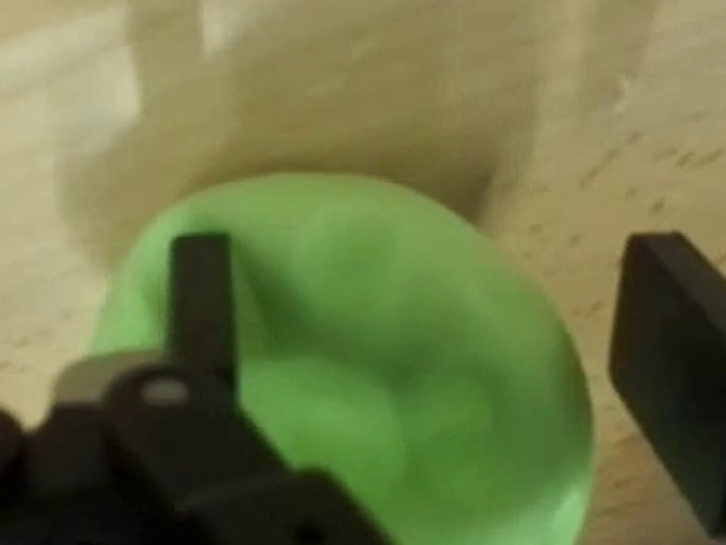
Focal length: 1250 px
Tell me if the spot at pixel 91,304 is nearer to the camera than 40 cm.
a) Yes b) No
a

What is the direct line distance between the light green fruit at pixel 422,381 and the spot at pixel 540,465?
1.7 cm

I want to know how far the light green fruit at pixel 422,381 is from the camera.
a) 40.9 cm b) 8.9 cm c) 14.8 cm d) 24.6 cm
c

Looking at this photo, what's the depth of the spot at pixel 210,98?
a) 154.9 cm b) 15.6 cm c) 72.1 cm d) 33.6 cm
b

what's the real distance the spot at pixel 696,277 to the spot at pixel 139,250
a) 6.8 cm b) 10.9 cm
a

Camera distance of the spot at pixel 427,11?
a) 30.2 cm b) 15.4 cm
b

